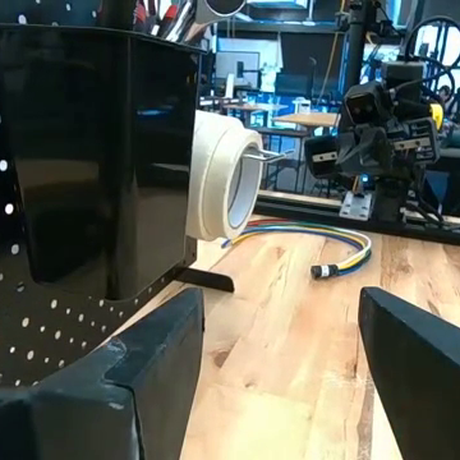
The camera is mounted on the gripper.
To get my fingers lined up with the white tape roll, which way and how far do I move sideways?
0.031 metres to the left.
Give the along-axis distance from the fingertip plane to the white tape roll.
~0.242 metres.
